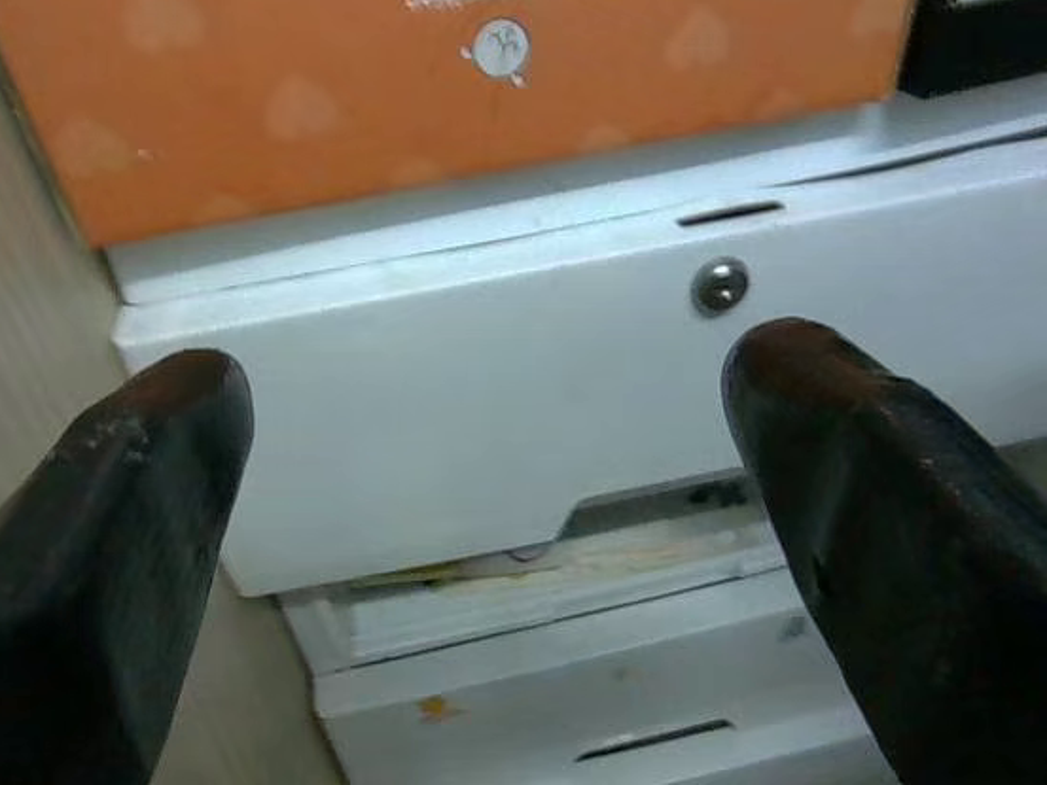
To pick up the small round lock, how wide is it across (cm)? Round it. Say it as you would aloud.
two centimetres
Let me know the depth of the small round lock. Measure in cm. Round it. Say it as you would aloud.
twenty-six centimetres
